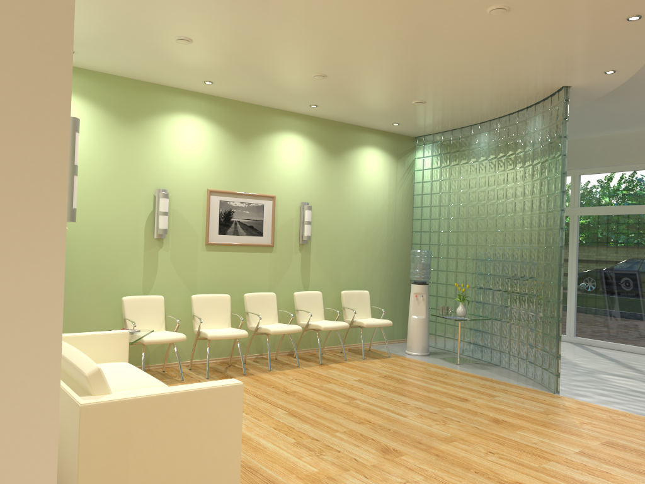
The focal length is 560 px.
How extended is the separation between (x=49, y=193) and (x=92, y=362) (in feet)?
3.60

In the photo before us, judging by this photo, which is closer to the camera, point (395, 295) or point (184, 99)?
point (184, 99)

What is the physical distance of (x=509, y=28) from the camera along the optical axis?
180 inches

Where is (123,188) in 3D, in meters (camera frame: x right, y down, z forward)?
(-2.26, -0.61, 6.33)

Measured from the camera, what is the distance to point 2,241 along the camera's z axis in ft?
6.68

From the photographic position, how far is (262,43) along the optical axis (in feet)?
16.7

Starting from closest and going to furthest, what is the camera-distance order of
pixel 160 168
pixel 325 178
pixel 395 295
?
1. pixel 160 168
2. pixel 325 178
3. pixel 395 295

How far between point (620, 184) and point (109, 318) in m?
8.00

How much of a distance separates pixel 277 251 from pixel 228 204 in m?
0.96

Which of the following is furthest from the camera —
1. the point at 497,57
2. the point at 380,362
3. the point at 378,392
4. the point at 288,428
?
the point at 380,362

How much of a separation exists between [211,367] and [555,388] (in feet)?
12.9

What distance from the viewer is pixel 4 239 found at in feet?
6.69

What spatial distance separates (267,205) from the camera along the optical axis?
295 inches

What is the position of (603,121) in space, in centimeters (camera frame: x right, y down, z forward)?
(416, -178, 827)

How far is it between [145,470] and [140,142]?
4475 mm

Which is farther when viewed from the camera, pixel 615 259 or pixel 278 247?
pixel 615 259

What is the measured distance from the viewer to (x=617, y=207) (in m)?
9.12

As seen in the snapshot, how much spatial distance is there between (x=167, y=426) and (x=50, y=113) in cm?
163

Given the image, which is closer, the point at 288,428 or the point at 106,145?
the point at 288,428

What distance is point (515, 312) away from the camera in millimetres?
7138

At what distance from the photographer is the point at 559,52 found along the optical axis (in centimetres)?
508

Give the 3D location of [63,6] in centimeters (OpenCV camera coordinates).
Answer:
(-99, -90, 215)

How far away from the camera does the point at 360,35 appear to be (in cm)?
483
